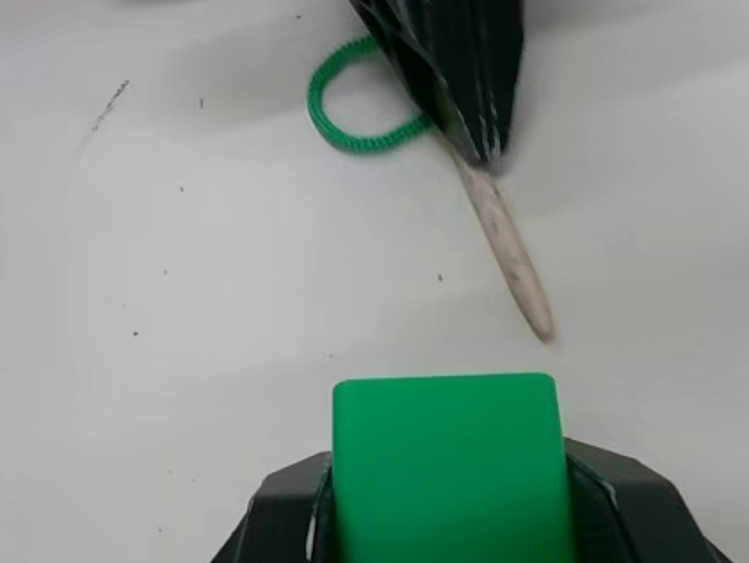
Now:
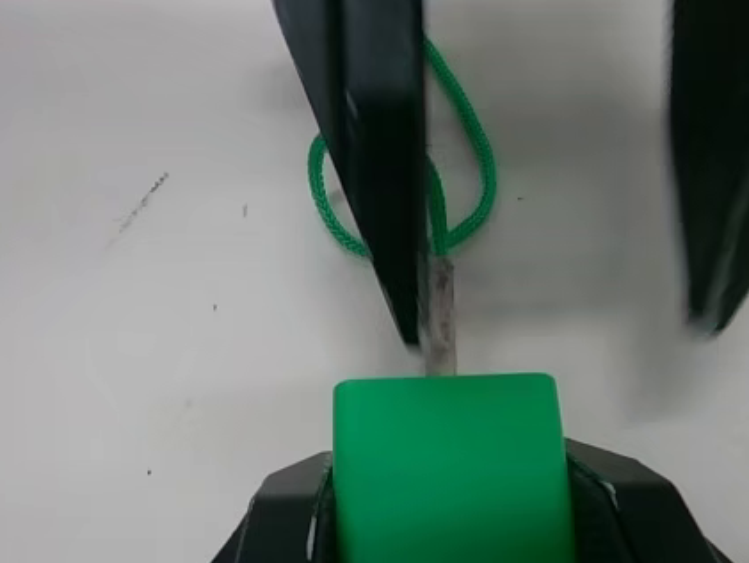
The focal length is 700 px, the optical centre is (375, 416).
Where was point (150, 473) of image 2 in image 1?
[136, 330]
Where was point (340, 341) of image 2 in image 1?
[297, 200]
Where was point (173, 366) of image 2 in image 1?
[149, 239]
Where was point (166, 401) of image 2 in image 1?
[145, 269]
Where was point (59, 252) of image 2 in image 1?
[37, 156]
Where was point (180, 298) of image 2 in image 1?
[150, 182]
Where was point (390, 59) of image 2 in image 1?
moved
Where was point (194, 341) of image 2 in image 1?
[166, 216]
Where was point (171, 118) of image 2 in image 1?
[127, 30]
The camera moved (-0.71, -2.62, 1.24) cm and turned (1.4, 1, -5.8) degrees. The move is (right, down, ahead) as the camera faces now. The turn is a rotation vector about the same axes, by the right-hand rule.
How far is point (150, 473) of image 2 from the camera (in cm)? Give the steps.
Match in image 1: (136, 330)
Lens distortion: small
Without the rotation = (136, 330) rotated by (-1.4, -1, 5.8) degrees = (132, 322)
Disparity in y = 322 - 473 = -151 px
Pixels from centre = 322 - 416 = -94 px
Depth = (focal length * move down - pixels from centre * move ahead) / disparity = (700 * (-2.62) - (-94) * 1.24) / (-151) = (-1834 - (-116.56)) / (-151) = -1717.44 / (-151) = 11.4 cm
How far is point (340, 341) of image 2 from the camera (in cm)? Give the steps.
Match in image 1: (297, 200)
Lens distortion: small
Without the rotation = (297, 200) rotated by (-1.4, -1, 5.8) degrees = (307, 211)
Disparity in y = 211 - 341 = -130 px
Pixels from centre = 211 - 416 = -205 px
Depth = (focal length * move down - pixels from centre * move ahead) / disparity = (700 * (-2.62) - (-205) * 1.24) / (-130) = (-1834 - (-254.2)) / (-130) = -1579.8 / (-130) = 12.2 cm
